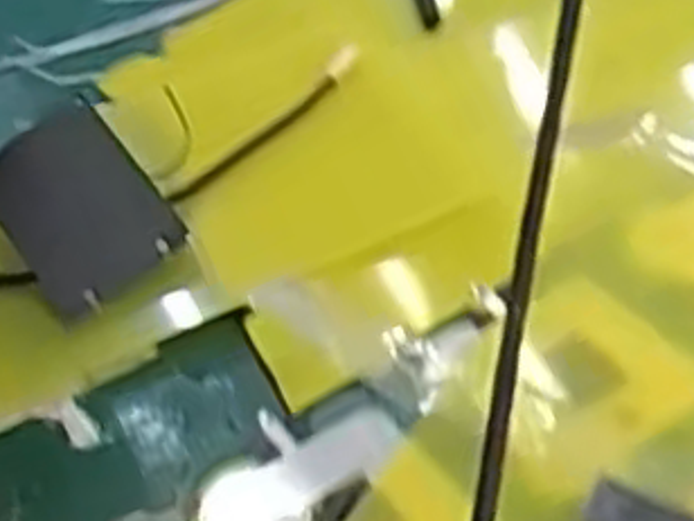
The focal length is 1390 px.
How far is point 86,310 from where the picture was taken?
54.2 cm

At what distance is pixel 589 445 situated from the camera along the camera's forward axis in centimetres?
34.0

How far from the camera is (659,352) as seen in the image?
359 mm

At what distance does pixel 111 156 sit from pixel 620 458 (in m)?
0.275

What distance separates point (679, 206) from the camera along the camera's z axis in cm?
39.1

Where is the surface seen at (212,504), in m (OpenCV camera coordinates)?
(-0.032, 0.059, 0.332)

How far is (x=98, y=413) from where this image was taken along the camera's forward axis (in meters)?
0.524

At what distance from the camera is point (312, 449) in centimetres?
34.3

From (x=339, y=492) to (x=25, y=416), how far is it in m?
0.222

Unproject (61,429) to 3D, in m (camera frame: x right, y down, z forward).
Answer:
(-0.108, 0.064, 0.516)

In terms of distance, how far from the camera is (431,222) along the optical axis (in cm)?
55.7

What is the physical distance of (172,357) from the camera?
0.534 meters

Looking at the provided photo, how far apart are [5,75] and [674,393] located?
0.409 meters

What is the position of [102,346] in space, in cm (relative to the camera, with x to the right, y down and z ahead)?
(-9.6, 3.3, 53.5)

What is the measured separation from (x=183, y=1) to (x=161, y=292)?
19.0 centimetres

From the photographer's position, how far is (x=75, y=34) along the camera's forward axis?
2.200 ft

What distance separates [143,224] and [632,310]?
0.233 metres

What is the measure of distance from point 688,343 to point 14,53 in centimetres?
40.5
